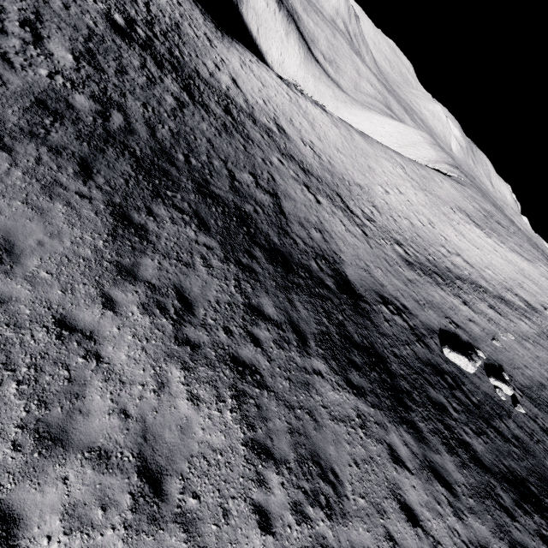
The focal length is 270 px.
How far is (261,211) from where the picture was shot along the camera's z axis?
48.9 feet

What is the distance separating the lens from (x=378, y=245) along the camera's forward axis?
22.0 meters

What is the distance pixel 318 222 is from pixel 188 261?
38.6 ft

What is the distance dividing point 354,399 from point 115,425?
22.1 feet

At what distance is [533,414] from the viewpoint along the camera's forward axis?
13.6 m

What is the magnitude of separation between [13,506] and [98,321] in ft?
10.9

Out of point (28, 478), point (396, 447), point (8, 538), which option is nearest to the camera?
point (8, 538)

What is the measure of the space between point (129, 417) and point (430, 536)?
778 centimetres

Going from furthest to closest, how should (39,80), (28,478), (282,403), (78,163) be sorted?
(39,80), (78,163), (282,403), (28,478)

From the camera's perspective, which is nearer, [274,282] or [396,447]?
[396,447]

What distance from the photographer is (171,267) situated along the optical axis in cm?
866

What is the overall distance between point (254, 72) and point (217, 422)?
36.6 m

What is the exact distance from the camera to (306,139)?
97.1ft

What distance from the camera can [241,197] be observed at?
14.5 m

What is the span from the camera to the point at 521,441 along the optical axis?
37.9ft

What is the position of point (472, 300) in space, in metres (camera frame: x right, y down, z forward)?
(16.05, 2.11, 22.19)

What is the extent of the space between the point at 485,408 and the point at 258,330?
11.3m

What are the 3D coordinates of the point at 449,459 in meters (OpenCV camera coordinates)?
(5.70, 6.03, 8.91)

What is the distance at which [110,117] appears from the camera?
12.0 meters

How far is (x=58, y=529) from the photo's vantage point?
13.6 ft

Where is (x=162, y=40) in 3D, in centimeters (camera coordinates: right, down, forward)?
(-865, -1807, 2122)

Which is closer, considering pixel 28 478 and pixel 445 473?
pixel 28 478

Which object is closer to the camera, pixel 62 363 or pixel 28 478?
pixel 28 478
